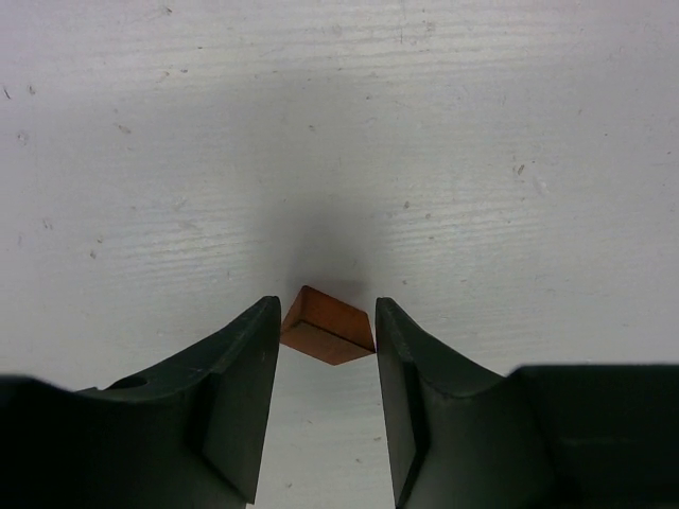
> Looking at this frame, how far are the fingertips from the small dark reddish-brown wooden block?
4 millimetres
